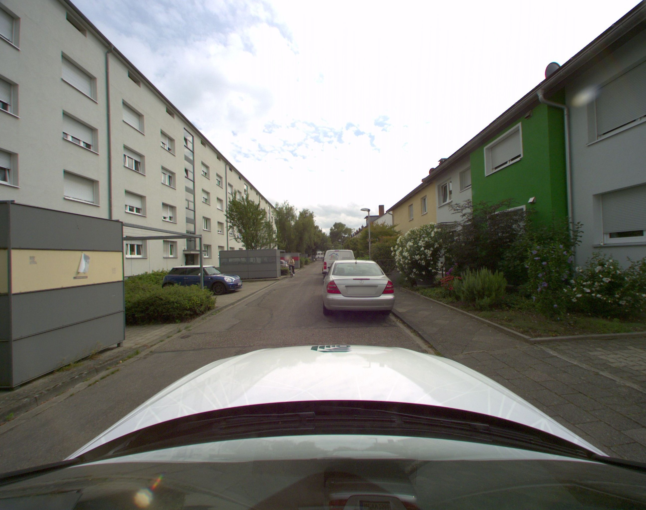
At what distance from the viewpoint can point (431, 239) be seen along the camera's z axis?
9112mm

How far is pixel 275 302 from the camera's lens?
849cm

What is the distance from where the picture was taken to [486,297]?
19.0ft

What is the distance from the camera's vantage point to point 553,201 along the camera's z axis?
6.87 metres

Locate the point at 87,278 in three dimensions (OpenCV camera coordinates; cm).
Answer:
(-381, 39, 384)

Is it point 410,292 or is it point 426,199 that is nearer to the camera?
point 410,292

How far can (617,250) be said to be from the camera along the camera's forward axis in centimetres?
579

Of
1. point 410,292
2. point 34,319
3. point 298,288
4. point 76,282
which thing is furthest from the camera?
point 298,288

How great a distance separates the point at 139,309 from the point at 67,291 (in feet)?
9.35

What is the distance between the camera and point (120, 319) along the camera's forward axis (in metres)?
4.42

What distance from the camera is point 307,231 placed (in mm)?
48894

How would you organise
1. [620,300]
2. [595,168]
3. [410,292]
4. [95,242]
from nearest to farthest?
[95,242], [620,300], [595,168], [410,292]

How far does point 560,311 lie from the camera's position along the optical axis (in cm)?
532

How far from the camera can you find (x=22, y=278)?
300 cm

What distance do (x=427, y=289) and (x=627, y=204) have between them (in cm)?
510

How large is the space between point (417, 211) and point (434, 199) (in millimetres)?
2928

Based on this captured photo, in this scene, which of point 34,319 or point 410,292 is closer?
point 34,319

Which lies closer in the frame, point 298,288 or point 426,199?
point 298,288

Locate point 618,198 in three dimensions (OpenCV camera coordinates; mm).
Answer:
(7112, -1338, 5914)

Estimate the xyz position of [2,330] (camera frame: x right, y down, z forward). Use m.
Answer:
(-3.98, 0.93, 2.96)

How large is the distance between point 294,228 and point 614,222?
4517 cm

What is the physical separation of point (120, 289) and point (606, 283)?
9.34m

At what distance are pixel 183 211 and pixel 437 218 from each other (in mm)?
20254
